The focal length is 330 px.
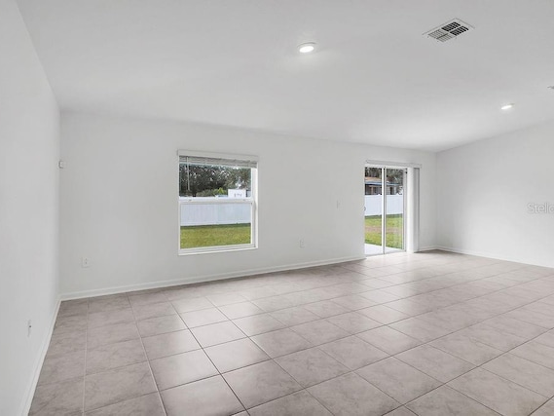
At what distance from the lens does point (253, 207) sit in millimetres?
5250

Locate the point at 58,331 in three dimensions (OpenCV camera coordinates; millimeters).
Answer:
(-1995, 1130, 2989)

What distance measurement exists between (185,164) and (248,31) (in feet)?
8.41

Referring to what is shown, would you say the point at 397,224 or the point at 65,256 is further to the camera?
the point at 397,224

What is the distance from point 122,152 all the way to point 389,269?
453 cm

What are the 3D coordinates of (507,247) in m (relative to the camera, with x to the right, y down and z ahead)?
(4.44, 0.77, 6.39)

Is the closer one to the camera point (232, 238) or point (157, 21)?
point (157, 21)

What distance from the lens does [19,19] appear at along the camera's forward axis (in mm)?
1966

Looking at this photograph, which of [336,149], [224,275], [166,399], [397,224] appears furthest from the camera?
[397,224]

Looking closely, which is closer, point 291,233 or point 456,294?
point 456,294

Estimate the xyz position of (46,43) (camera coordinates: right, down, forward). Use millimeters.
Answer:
(-1679, -1197, 2376)

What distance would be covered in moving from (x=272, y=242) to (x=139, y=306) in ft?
7.53

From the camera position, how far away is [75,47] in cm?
248

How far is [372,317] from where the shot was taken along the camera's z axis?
11.4ft

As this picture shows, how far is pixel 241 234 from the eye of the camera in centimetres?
525

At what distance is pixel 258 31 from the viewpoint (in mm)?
2479

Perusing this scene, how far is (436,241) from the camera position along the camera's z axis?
25.4 feet

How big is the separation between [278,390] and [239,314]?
1414 millimetres

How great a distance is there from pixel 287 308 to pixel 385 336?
3.65 ft

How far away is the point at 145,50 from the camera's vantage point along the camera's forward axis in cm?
259

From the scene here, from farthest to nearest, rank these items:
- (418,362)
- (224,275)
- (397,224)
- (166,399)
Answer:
(397,224), (224,275), (418,362), (166,399)

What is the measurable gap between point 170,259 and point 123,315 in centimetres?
118

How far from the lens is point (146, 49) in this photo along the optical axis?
8.45ft
